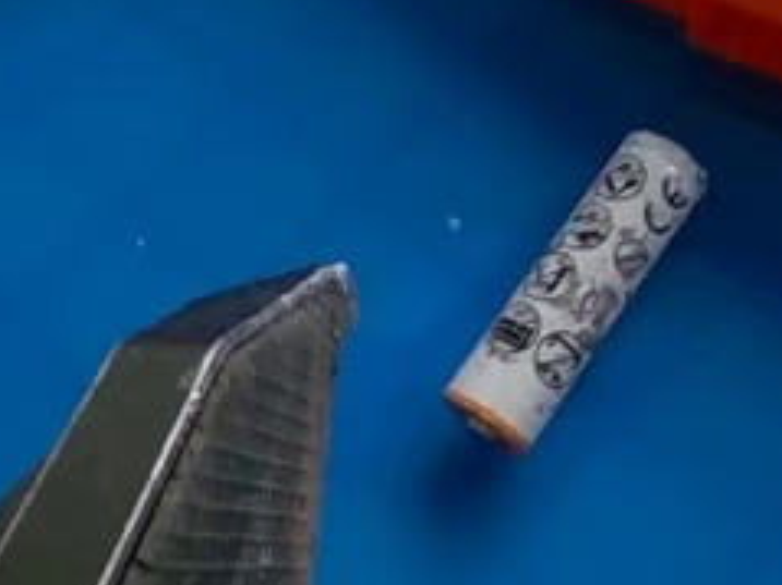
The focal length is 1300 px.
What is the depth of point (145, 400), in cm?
7.1
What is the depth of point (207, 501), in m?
0.070
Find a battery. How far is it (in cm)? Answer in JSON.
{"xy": [603, 253], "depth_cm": 16.8}
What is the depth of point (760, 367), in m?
0.171
